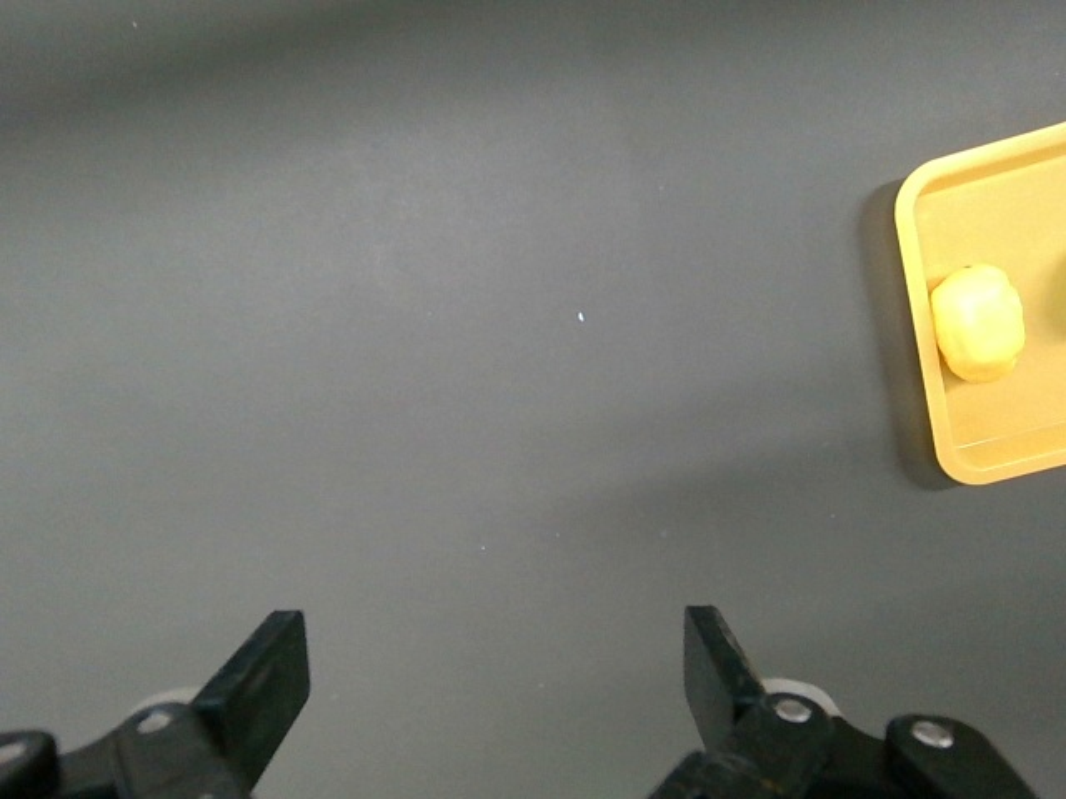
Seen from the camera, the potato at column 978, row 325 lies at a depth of 479 mm.
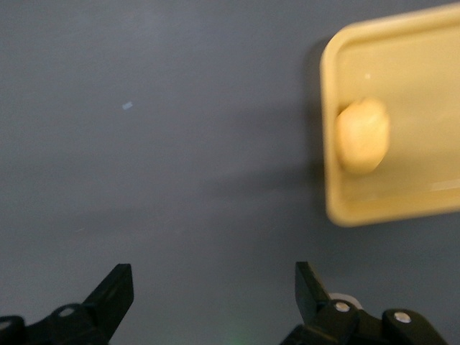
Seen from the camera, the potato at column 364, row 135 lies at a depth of 333 mm.
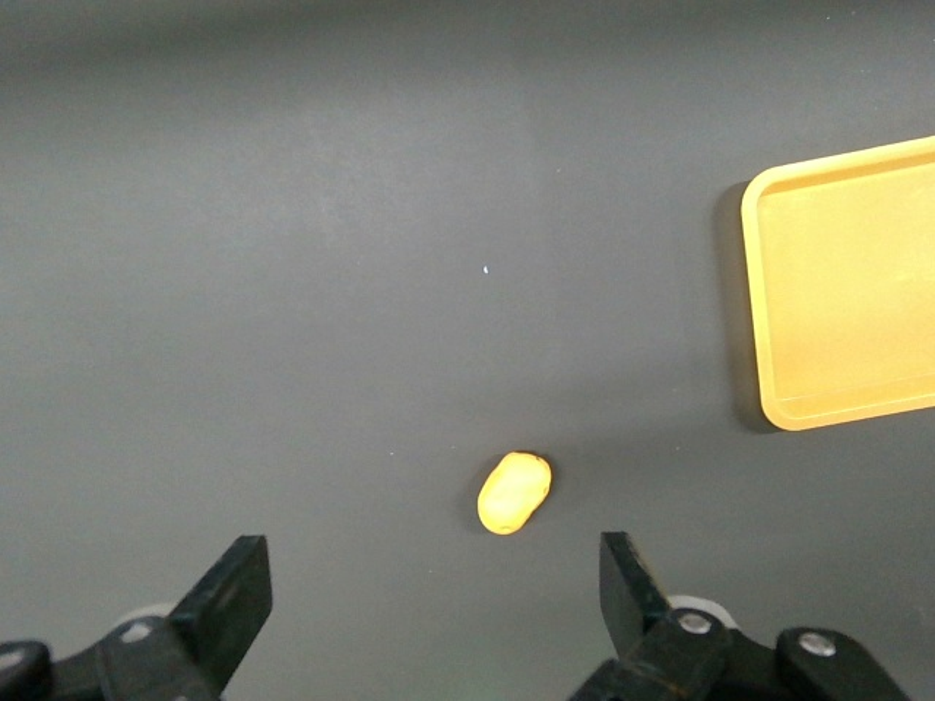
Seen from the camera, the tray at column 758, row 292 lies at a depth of 550 mm.
